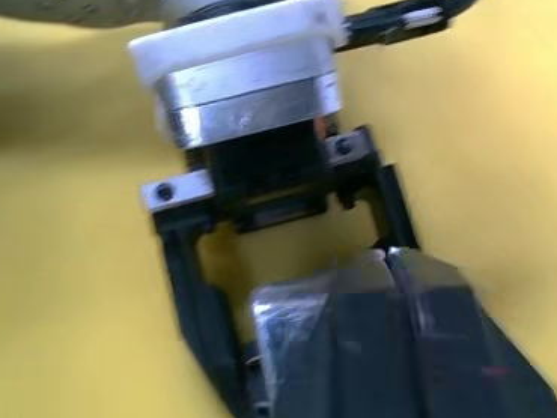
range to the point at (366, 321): 69 millimeters
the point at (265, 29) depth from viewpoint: 139 millimeters
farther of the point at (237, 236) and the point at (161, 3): The point at (237, 236)
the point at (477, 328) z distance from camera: 68 millimeters
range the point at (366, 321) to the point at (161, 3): 150 millimeters
